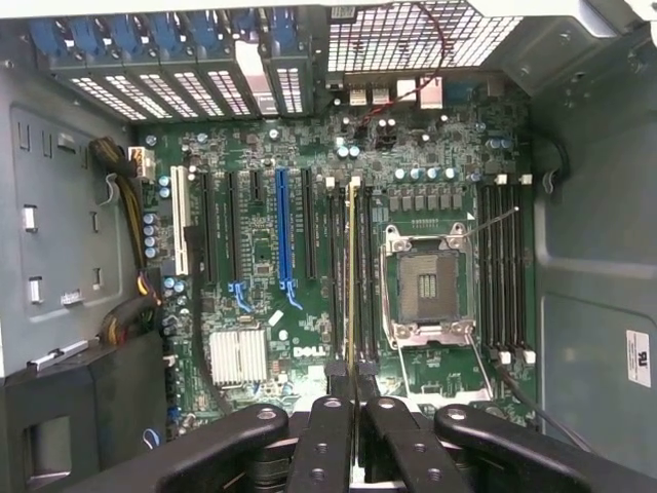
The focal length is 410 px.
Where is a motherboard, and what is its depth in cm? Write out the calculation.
Pixel: (368, 238)
Edge pixels: (158, 266), (531, 252)
Size in the image = sqrt((531 - 158)**2 + (266 - 252)**2) = 373 px
Real size ~ 30.8 cm
Depth = focal length * real size / size in the image = 410 * 30.8 / 373 = 33.9 cm
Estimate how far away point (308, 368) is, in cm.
33.7
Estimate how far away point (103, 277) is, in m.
0.280
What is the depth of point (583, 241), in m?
0.280
